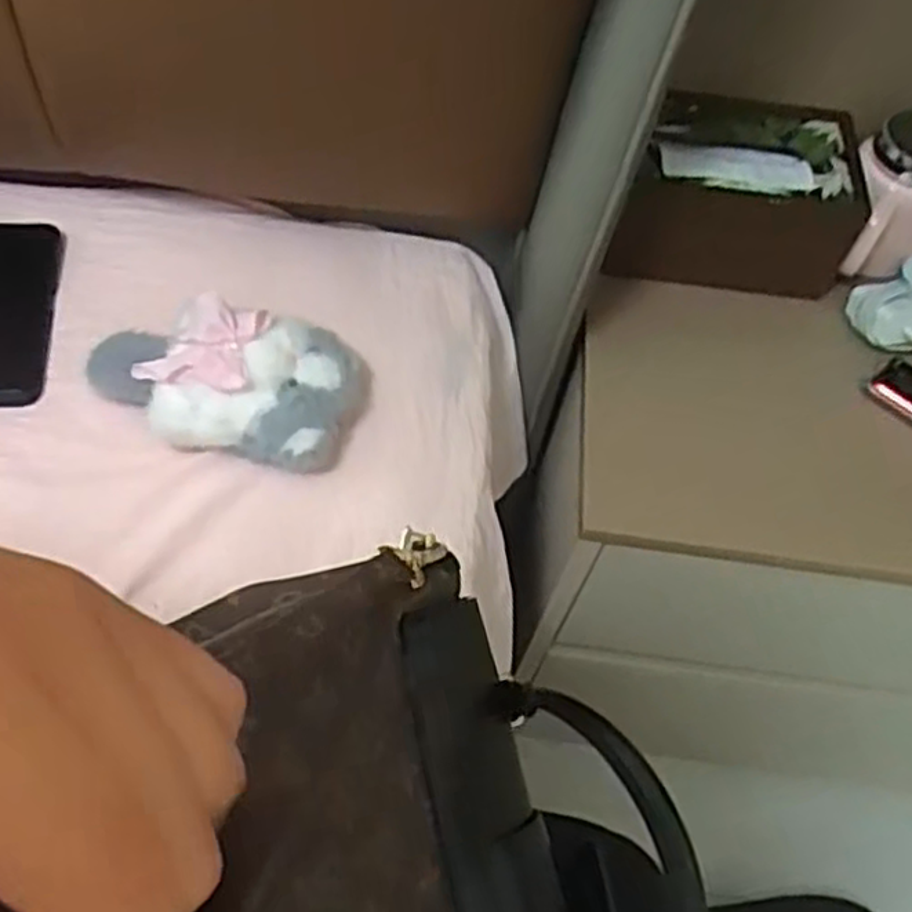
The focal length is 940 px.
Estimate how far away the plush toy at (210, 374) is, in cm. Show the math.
Opposite edges: (96, 346), (359, 418)
Actual size: about 17.8 cm
Size in the image = sqrt((359 - 96)^2 + (418 - 346)^2) = 273 px
Depth = focal length * actual size / size in the image = 940 * 17.8 / 273 = 61.3 cm
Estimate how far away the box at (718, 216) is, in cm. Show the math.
Opposite edges: (620, 214), (867, 214)
Actual size: about 21.1 cm
Size in the image = 867 - 620 = 247 px
Depth = focal length * actual size / size in the image = 940 * 21.1 / 247 = 80.3 cm
